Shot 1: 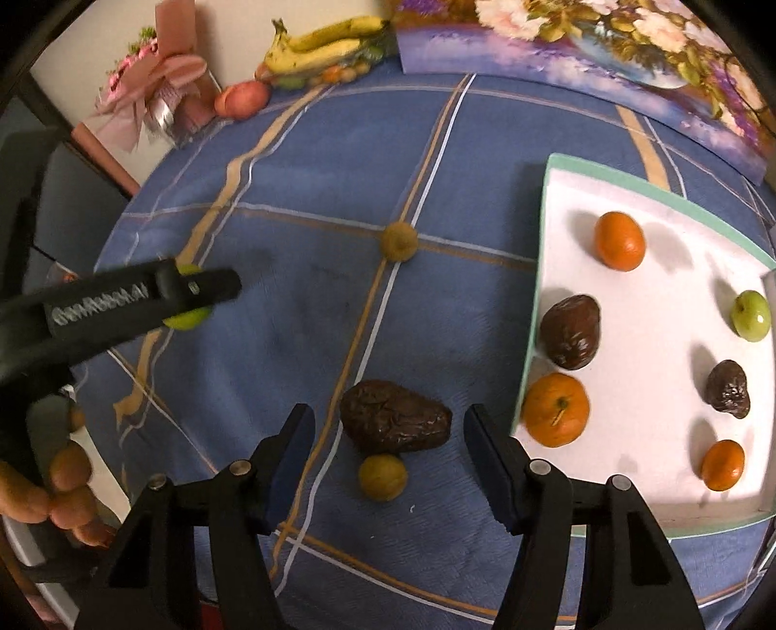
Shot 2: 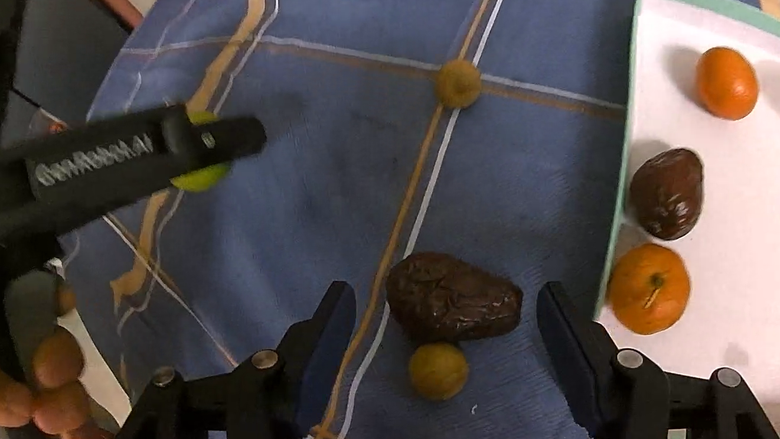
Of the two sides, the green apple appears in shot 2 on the left.
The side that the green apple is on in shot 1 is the left.
